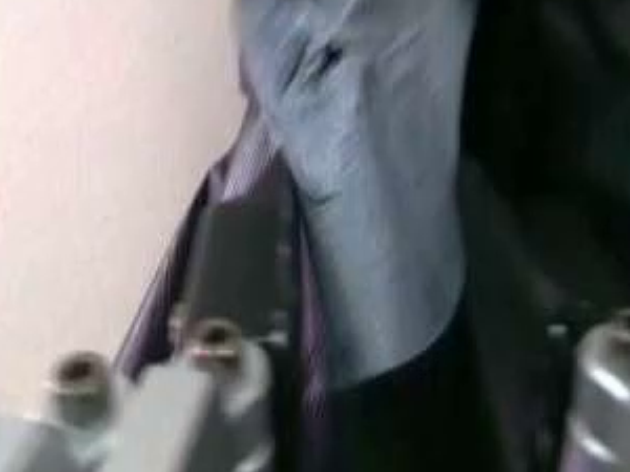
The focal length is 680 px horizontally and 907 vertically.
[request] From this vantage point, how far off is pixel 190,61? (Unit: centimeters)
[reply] Roughly 19.0 centimeters.
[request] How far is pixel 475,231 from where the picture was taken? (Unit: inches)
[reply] Roughly 3.9 inches.
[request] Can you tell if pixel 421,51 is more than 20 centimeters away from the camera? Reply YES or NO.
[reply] NO.
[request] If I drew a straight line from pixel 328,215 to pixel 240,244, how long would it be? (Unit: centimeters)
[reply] Roughly 1.3 centimeters.
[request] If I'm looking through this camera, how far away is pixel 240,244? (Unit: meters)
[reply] Roughly 0.094 meters.
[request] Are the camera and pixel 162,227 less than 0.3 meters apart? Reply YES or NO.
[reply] YES.
